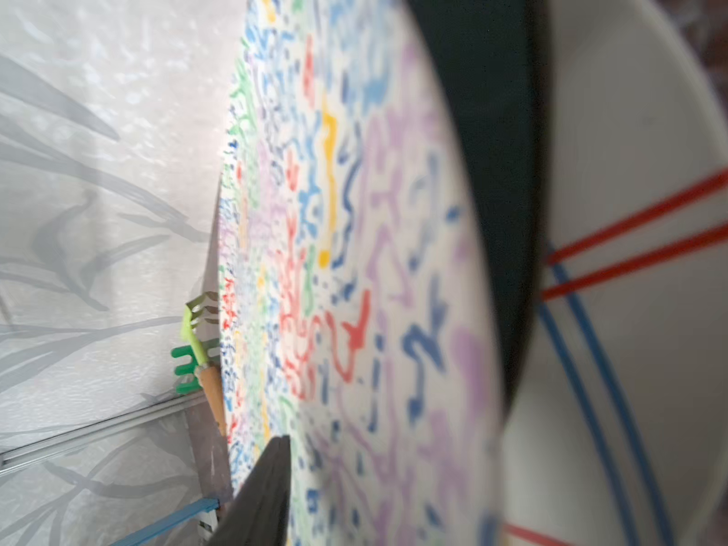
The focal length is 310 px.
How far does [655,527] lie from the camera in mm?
76

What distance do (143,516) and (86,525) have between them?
10.6 cm

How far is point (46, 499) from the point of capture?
0.58m

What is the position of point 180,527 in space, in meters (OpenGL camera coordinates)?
(-0.416, -0.536, -0.649)

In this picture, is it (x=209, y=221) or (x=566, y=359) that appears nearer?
(x=566, y=359)

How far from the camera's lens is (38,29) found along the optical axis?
0.644 ft

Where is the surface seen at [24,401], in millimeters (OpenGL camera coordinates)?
(-602, -213, -482)

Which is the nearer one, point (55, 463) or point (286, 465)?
point (286, 465)

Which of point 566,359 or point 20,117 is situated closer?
point 566,359

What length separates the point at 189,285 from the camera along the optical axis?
0.47 meters

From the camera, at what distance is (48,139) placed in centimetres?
24.3

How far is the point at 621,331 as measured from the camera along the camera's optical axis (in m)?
0.08

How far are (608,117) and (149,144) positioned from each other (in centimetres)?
35.6

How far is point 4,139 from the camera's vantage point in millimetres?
229

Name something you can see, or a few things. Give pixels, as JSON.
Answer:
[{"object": "squiggle plate", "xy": [356, 237]}]

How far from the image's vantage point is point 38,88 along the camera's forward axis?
217 millimetres

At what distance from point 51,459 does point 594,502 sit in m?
0.98
